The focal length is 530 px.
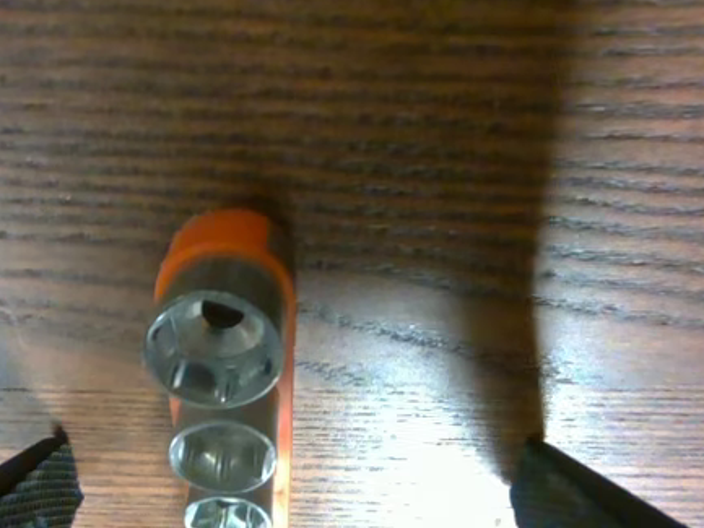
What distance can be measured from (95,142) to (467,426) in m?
0.08

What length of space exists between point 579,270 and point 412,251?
0.03 metres

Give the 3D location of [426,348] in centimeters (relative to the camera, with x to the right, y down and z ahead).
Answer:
(1.2, 1.4, 8.7)

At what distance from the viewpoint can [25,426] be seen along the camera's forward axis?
0.288 feet

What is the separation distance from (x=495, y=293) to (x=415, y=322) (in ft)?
0.04

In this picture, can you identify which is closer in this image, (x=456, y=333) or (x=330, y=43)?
(x=330, y=43)

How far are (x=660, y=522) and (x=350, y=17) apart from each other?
0.236ft

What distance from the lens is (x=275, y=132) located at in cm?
6.8

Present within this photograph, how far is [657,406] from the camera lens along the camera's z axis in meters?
0.10

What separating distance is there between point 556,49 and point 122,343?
74 millimetres

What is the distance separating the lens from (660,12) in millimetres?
66

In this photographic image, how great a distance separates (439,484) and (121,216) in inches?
2.99

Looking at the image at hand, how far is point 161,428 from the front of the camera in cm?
9.0

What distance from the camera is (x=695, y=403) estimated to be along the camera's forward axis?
0.319 ft

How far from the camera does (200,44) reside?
6.2 cm

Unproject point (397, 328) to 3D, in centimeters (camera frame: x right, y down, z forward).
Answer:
(0.7, 1.0, 8.4)

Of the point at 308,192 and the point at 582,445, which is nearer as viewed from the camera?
the point at 308,192

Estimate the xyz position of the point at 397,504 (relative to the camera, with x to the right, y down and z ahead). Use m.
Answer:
(0.009, 0.047, 0.104)

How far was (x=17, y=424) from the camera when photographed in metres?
0.09

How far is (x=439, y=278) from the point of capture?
0.266ft
